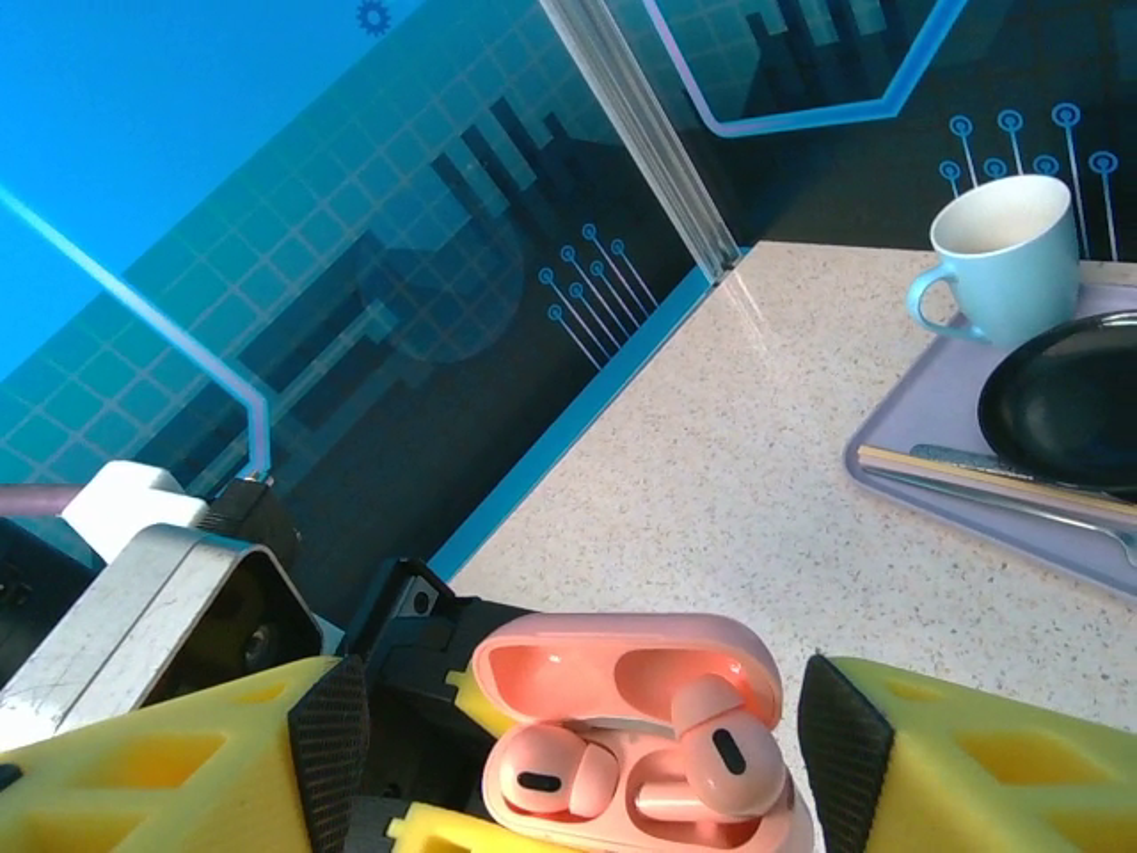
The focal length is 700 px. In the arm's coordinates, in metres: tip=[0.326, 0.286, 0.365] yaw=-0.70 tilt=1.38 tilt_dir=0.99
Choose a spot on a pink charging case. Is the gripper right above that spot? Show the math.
Pink charging case: pixel (601, 676)
Going straight down, the gripper lands at: (704, 795)
Gap right in the picture ≈ -0.012 m
Gap up in the picture ≈ 0.021 m
Picture right, in the arm's axes = (cos(yaw), sin(yaw)) = (cos(-0.70), sin(-0.70)) = (0.765, -0.644)
Picture up, in the arm's axes = (-sin(yaw), cos(yaw)) = (0.644, 0.765)
Move = gap right × picture right + gap up × picture up = -0.012 × (0.765, -0.644) + 0.021 × (0.644, 0.765) = (0.004, 0.024) m
New position = tip + move = (0.326, 0.286) + (0.004, 0.024) = (0.330, 0.310) m
Length of the move = √(0.004² + 0.024²) = 0.024 m
Lined up (within 0.02 m)? 0.024 ≥ 0.02, so no
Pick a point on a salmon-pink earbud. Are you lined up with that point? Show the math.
Salmon-pink earbud: pixel (555, 772)
Going straight down, the gripper lands at: (704, 795)
Gap right in the picture ≈ -0.029 m
Gap up in the picture ≈ 0.011 m
Picture right, in the arm's axes = (cos(yaw), sin(yaw)) = (cos(-0.70), sin(-0.70)) = (0.765, -0.644)
Picture up, in the arm's axes = (-sin(yaw), cos(yaw)) = (0.644, 0.765)
Move = gap right × picture right + gap up × picture up = -0.029 × (0.765, -0.644) + 0.011 × (0.644, 0.765) = (-0.015, 0.027) m
New position = tip + move = (0.326, 0.286) + (-0.015, 0.027) = (0.311, 0.313) m
Length of the move = √((-0.015)² + 0.027²) = 0.031 m
Lined up (within 0.02 m)? 0.031 ≥ 0.02, so no
